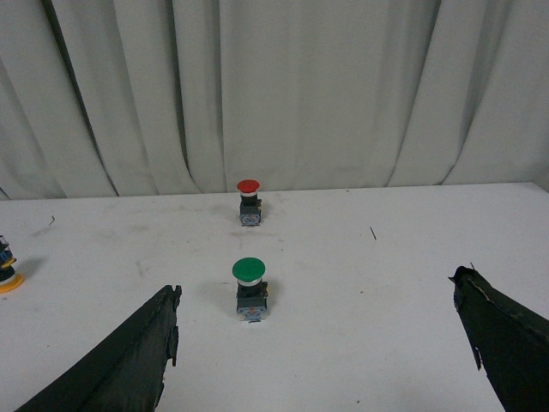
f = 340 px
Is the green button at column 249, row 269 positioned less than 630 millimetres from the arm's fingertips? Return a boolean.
true
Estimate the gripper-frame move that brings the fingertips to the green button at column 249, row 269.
left by 38 millimetres, down by 187 millimetres and forward by 231 millimetres
